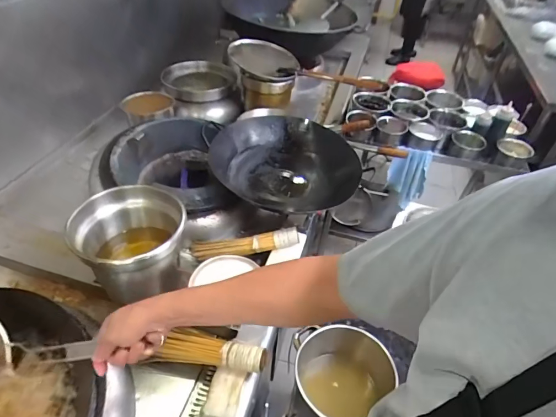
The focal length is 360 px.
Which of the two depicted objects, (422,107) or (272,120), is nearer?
(272,120)

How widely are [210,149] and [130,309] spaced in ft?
1.85

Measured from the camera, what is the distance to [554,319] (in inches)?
7.90

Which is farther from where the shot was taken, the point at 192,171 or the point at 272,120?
the point at 192,171

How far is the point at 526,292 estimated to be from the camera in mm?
226

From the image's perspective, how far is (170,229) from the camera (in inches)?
35.96

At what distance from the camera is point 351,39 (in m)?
1.76

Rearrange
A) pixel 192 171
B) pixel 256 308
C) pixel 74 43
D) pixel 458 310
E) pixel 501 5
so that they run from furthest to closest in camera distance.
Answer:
pixel 501 5, pixel 74 43, pixel 192 171, pixel 256 308, pixel 458 310

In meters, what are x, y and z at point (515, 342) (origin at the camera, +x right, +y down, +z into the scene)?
(0.140, 0.079, 0.214)

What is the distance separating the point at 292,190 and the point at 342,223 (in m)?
0.58

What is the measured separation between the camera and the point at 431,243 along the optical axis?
0.33m

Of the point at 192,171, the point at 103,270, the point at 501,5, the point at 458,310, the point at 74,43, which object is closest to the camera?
the point at 458,310

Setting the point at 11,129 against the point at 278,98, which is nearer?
the point at 11,129

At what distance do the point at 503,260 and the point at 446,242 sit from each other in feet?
0.20

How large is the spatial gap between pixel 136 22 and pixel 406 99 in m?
1.04

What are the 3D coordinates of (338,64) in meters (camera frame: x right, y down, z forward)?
(0.330, -0.777, 1.970)

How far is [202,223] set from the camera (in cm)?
101.8

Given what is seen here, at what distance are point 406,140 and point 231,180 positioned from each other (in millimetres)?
678

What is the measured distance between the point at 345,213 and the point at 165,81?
2.960ft

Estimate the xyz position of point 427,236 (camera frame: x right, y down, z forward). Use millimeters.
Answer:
(139, 26, 338)

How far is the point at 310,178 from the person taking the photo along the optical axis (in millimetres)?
1018

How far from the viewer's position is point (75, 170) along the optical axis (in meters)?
1.23

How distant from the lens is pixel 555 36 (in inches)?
70.69
